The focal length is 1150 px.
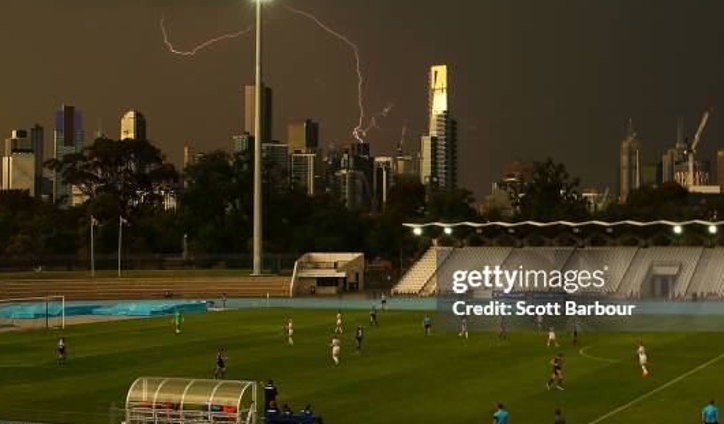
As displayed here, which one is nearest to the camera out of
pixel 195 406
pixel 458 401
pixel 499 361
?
pixel 195 406

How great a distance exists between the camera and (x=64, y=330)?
255ft

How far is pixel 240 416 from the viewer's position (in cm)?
3636

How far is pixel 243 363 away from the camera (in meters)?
57.4

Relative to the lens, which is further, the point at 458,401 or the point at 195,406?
the point at 458,401

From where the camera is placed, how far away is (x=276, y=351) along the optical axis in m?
63.4

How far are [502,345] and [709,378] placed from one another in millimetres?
17106

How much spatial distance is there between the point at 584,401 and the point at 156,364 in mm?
22874

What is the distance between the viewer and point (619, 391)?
46153mm

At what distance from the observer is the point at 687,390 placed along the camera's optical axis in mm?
46529

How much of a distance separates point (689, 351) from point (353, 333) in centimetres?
2167

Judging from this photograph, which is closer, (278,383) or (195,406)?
(195,406)

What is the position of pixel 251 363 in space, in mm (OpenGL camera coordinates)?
(-5505, -7545, -57425)

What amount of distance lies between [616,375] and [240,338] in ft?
90.1

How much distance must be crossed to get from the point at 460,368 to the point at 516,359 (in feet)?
16.9

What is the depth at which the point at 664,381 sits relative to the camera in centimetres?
4934

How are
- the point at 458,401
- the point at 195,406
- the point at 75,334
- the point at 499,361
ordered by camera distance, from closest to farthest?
the point at 195,406 < the point at 458,401 < the point at 499,361 < the point at 75,334

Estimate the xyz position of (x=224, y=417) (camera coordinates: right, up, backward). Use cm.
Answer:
(-435, -650, -3636)

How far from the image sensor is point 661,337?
235ft

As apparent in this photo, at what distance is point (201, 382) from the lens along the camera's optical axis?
37201mm

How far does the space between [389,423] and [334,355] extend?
17.0m

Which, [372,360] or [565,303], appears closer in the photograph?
[372,360]

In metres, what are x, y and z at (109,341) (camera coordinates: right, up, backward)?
(-15.25, -7.83, -69.64)
